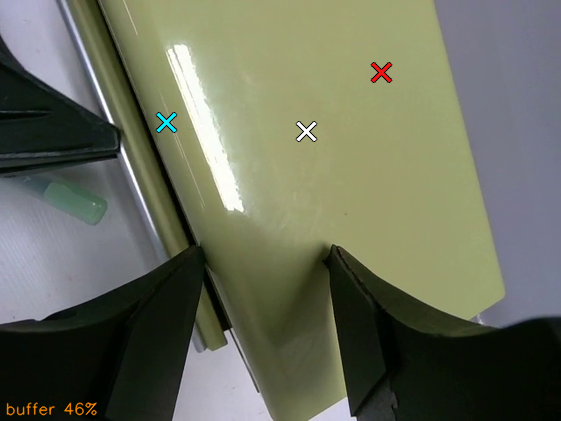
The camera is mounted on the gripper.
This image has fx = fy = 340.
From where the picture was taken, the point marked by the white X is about 5.7 inches away.
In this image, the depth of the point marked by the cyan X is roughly 5.2 inches.
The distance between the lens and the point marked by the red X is 6.1 inches.
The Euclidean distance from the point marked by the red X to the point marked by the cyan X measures 3.8 inches.
